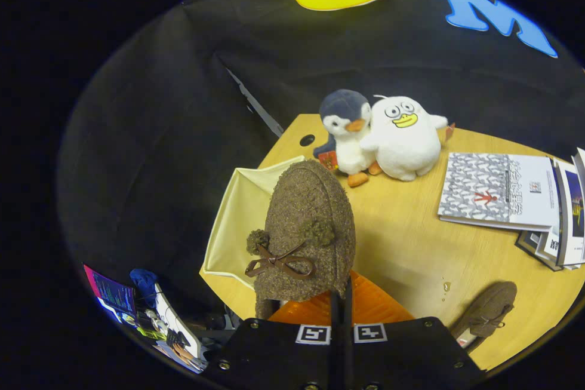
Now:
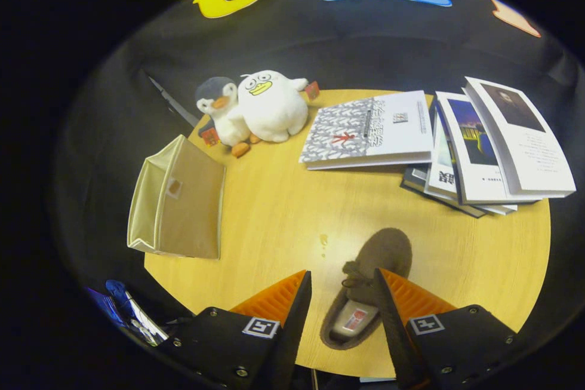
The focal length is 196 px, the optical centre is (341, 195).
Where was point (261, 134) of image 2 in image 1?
[393, 171]
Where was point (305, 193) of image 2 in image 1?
[436, 242]
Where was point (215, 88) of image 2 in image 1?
[352, 106]
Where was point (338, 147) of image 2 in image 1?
[482, 207]
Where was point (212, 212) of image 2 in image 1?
hidden
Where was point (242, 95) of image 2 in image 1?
[378, 121]
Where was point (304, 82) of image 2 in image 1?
[444, 121]
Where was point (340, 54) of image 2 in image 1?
[460, 89]
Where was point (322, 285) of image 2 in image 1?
hidden
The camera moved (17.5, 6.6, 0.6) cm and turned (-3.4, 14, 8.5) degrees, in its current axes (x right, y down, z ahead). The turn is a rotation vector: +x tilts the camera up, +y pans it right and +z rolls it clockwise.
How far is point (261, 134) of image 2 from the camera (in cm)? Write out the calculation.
Same point in image 1: (393, 171)
Lens distortion: too large to triangulate
Estimated depth: about 39.0 cm
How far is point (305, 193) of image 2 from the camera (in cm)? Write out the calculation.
Same point in image 1: (436, 242)
Lens distortion: too large to triangulate
Estimated depth: about 36.6 cm
